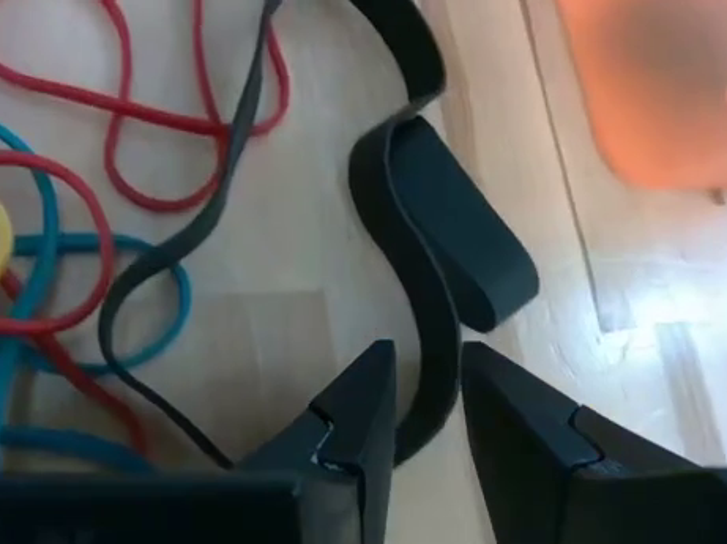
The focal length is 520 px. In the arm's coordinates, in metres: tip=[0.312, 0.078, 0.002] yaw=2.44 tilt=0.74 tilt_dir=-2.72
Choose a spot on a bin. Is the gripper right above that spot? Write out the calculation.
Bin: pixel (694, 78)
Spot straight below the gripper: (406, 377)
Offset right in the image: about 0.074 m
Offset up in the image: about 0.084 m
Image right, in the arm's axes = (cos(yaw), sin(yaw)) = (cos(2.44), sin(2.44)) = (-0.764, 0.645)
Image up, in the arm's axes = (-sin(yaw), cos(yaw)) = (-0.645, -0.764)
Move = offset right * image right + offset up * image up = 0.074 * (-0.764, 0.645) + 0.084 * (-0.645, -0.764) = (-0.111, -0.016) m
New position = tip + move = (0.312, 0.078) + (-0.111, -0.016) = (0.201, 0.062) m
Distance to move = sqrt((-0.111)^2 + (-0.016)^2) = 0.112 m
Lined up (within 0.02 m)? 0.112 >= 0.02, so no
